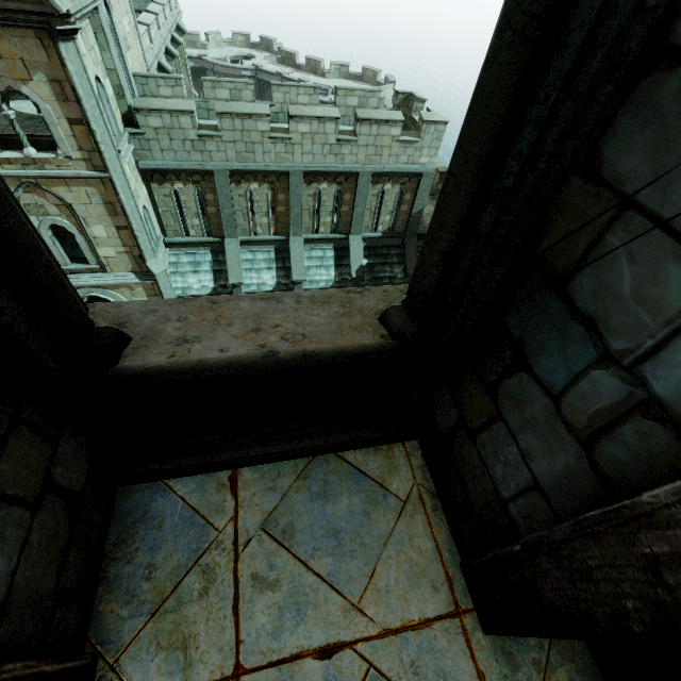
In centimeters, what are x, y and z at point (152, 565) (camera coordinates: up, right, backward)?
(-127, -106, -192)

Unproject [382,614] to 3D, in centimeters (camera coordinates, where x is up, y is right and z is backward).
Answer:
(-152, 23, -188)

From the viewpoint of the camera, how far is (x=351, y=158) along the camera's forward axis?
15164mm

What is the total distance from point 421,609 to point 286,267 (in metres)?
17.6

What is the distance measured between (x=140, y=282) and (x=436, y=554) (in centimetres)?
1625

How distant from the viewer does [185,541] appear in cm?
201

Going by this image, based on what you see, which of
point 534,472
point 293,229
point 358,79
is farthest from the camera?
point 358,79

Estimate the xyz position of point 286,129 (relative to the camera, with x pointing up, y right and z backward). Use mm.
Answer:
(8791, -2236, -14172)

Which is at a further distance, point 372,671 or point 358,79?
point 358,79

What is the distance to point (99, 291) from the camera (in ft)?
48.8

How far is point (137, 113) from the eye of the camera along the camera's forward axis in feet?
40.8

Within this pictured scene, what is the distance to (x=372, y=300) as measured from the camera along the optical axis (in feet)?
7.40

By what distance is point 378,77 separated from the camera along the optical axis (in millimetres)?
38438

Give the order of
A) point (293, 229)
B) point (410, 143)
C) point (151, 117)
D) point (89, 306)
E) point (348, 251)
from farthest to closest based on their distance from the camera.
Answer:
point (348, 251)
point (293, 229)
point (410, 143)
point (151, 117)
point (89, 306)

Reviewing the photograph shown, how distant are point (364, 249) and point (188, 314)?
58.8 ft

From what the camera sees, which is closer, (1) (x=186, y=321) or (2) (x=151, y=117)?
(1) (x=186, y=321)

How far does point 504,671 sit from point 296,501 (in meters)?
1.41

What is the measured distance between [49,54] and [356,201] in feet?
37.9

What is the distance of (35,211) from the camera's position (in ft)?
40.1

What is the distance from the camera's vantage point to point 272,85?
50.5ft

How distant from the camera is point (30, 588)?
53.6 inches

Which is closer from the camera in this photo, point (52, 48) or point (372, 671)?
point (372, 671)

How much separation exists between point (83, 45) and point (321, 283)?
1236cm
